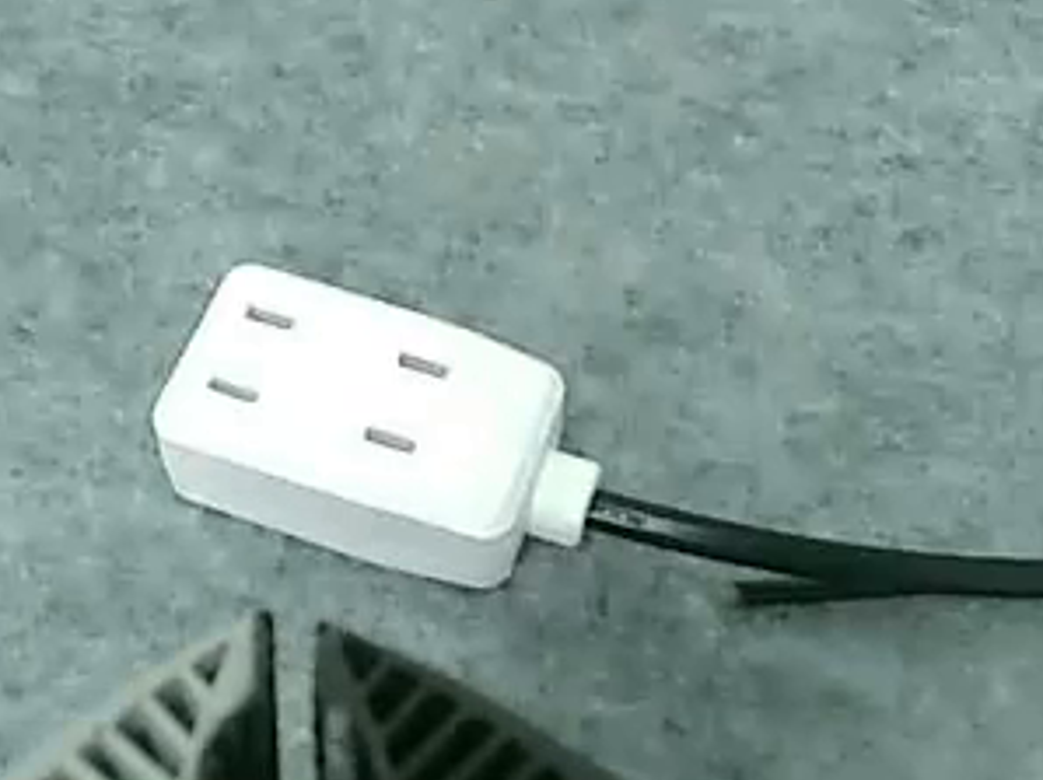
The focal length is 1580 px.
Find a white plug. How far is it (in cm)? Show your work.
Pixel: (365, 428)
Edge pixels: (177, 365), (588, 502)
Apparent size = √((588 - 177)² + (502 - 365)²) = 433 px
Real size ≈ 5.7 cm
Depth = focal length · real size / apparent size = 1580 · 5.7 / 433 = 20.8 cm
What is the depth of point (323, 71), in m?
0.268
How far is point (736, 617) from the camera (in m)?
0.213
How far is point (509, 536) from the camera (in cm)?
19.9
